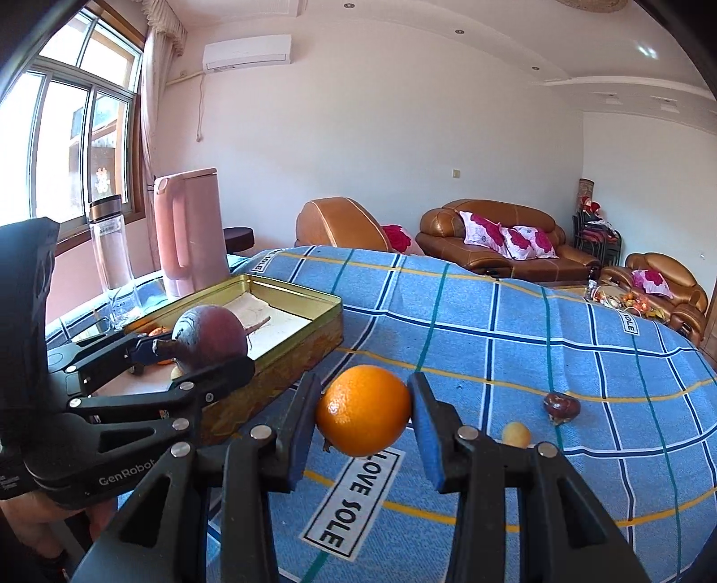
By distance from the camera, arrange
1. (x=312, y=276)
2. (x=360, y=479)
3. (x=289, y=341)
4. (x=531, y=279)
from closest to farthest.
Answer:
(x=360, y=479), (x=289, y=341), (x=312, y=276), (x=531, y=279)

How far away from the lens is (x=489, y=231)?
2118mm

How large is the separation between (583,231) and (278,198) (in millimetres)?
3678

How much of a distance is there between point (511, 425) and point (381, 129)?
2606 millimetres

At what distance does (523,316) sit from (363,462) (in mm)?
261

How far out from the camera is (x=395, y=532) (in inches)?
5.00

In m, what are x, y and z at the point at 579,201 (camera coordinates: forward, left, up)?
(2.757, -3.084, 1.516)

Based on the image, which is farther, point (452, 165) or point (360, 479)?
point (452, 165)

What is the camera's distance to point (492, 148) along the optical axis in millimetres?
2407

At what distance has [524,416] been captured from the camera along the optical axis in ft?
0.68

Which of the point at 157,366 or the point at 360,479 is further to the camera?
the point at 157,366

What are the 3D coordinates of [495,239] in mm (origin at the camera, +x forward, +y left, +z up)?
(2104, -1148, 590)

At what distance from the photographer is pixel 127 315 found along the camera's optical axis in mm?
326

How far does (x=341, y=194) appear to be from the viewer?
2.33 metres

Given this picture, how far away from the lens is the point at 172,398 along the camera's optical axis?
0.303 feet

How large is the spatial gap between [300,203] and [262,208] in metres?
0.34

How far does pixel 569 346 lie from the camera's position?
26.6cm

